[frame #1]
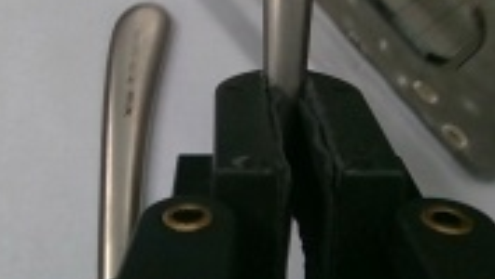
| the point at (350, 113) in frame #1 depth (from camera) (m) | 0.090 |
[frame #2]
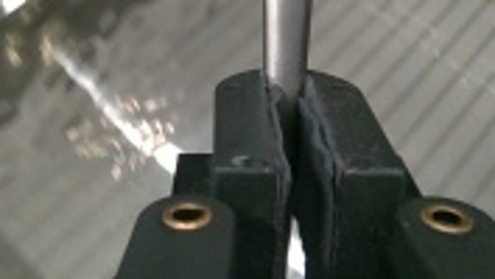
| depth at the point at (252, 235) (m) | 0.080 |
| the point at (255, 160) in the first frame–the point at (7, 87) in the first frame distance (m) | 0.136 |
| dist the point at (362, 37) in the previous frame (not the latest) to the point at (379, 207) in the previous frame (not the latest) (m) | 0.122 |
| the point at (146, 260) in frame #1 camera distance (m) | 0.065 |
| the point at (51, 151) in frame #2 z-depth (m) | 0.213 |
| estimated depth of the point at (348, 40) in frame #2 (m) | 0.242 |
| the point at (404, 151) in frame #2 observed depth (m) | 0.221 |
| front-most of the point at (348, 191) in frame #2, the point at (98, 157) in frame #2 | point at (348, 191) in frame #2 |
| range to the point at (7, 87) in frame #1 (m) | 0.188 |
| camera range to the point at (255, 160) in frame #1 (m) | 0.078 |
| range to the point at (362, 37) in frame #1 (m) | 0.189 |
